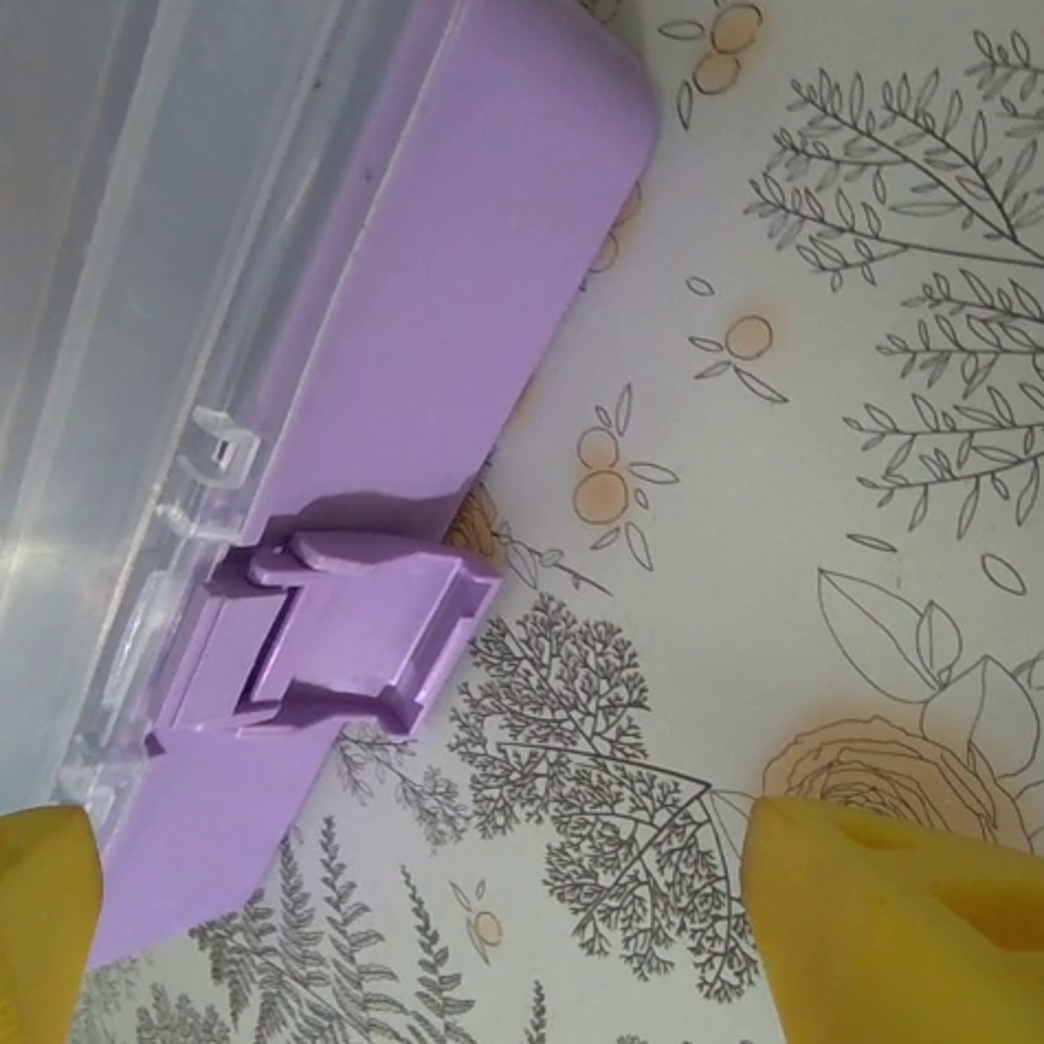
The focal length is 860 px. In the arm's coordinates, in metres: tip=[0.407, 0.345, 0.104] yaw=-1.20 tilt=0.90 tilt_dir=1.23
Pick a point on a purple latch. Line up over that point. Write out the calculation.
Purple latch: pixel (339, 625)
Going straight down, the gripper lands at: (746, 738)
Error right in the image ≈ -0.061 m
Error up in the image ≈ 0.022 m
Image right, in the arm's axes = (cos(yaw), sin(yaw)) = (cos(-1.20), sin(-1.20)) = (0.362, -0.932)
Image up, in the arm's axes = (-sin(yaw), cos(yaw)) = (0.932, 0.362)
Move = error right × image right + error up × image up = -0.061 × (0.362, -0.932) + 0.022 × (0.932, 0.362) = (-0.002, 0.065) m
Target = tip + move = (0.407, 0.345) + (-0.002, 0.065) = (0.405, 0.410) m
Length of the move = √((-0.002)² + 0.065²) = 0.065 m
Lined up already (within 0.02 m)? 0.065 ≥ 0.02, so no
